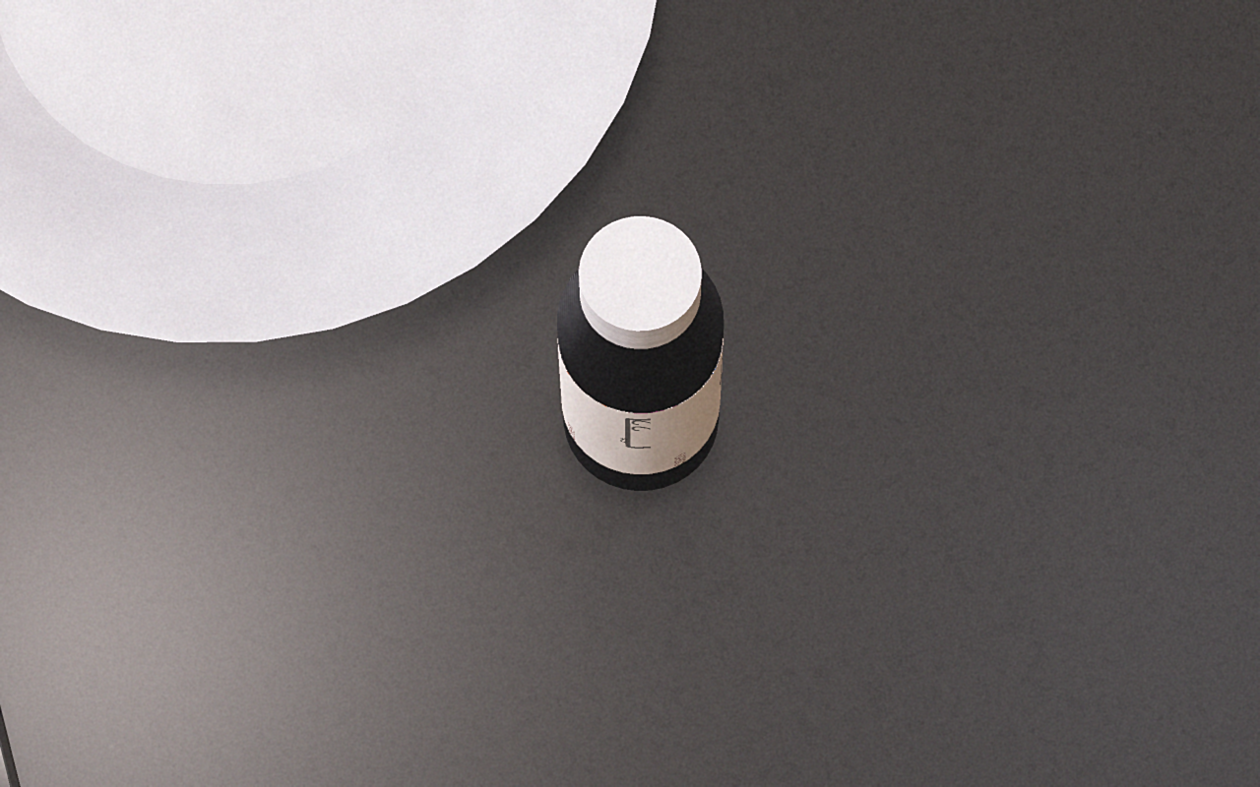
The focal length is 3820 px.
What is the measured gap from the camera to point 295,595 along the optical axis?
3.350 feet

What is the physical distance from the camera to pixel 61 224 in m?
1.043

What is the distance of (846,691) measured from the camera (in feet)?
3.320

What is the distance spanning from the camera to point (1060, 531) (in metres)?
1.026

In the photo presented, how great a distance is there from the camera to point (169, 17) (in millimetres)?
1072

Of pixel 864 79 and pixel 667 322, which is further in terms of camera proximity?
pixel 864 79

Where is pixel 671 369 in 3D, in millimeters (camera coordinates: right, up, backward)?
(10, 6, -952)

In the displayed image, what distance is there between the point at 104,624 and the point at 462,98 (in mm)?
176

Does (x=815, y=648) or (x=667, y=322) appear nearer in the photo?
(x=667, y=322)

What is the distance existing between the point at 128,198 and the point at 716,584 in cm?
19.4

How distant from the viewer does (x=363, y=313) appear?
102.9 centimetres

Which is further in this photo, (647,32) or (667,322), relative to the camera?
(647,32)

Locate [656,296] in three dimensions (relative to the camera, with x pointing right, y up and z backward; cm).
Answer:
(0.6, 2.4, -93.2)

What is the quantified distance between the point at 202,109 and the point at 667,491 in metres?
0.170

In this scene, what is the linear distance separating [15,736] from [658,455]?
185 millimetres

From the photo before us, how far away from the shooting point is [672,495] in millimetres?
1030

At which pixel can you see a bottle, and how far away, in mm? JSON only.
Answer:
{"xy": [640, 356], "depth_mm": 946}

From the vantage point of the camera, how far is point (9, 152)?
105.3 centimetres
